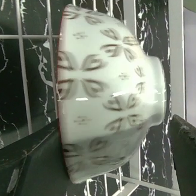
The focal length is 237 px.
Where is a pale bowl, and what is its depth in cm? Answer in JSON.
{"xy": [108, 94], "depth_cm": 11.0}
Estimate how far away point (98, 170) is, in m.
0.126
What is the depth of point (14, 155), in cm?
8.0
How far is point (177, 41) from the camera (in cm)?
23.1
